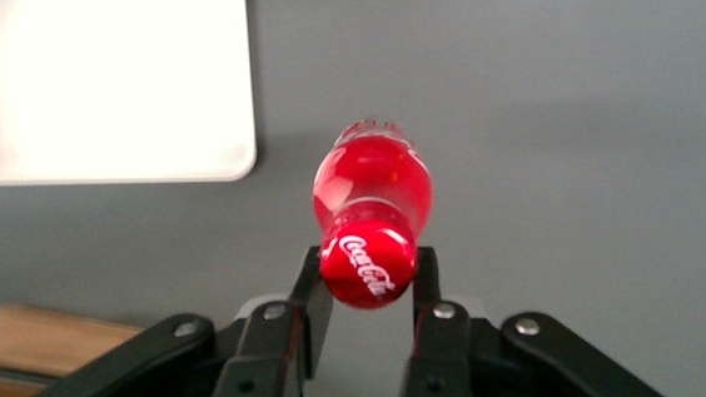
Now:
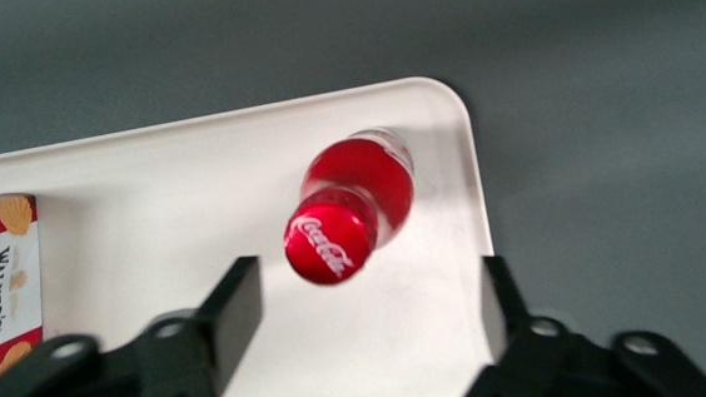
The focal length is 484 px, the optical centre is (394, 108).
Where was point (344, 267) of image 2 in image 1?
moved
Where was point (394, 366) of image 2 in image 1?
[183, 119]
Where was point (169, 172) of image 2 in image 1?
out of view
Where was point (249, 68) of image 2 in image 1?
out of view
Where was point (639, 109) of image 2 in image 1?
out of view
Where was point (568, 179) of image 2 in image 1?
[308, 21]
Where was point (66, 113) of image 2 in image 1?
out of view
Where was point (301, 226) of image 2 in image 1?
moved
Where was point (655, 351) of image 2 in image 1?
on the gripper
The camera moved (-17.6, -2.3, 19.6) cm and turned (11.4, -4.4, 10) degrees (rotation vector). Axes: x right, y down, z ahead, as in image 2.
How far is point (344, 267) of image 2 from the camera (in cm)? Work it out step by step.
Same point in image 1: it moved, so can't triangulate
Depth ≈ 15.7 cm
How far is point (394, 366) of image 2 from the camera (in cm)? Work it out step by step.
Same point in image 1: (183, 119)
Lens distortion: small
Without the rotation = (183, 119) rotated by (-11.4, 4.4, -10) degrees = (233, 249)
Shift in x = 233 − 394 = -161 px
Pixels from centre = 233 − 394 = -161 px
Depth = (focal length × move right − pixels from centre × move ahead) / shift = (484 × (-17.6) − (-161) × 19.6) / (-161) = (-8518.4 − (-3155.6)) / (-161) = -5362.8 / (-161) = 33.3 cm
